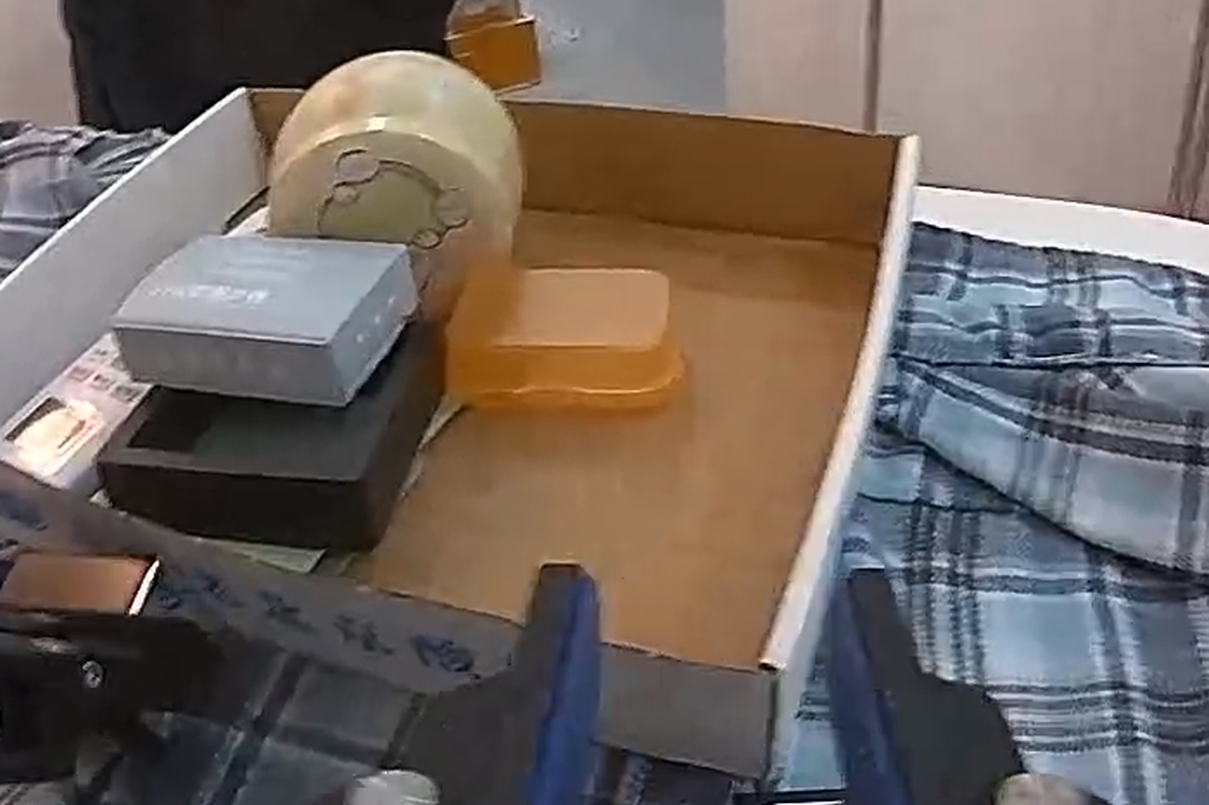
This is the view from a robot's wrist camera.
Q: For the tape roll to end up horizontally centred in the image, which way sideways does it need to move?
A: right
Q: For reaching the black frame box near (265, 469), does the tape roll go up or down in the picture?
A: down
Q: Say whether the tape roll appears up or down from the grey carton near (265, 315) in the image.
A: up
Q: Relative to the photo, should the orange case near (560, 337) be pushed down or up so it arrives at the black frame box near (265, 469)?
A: down
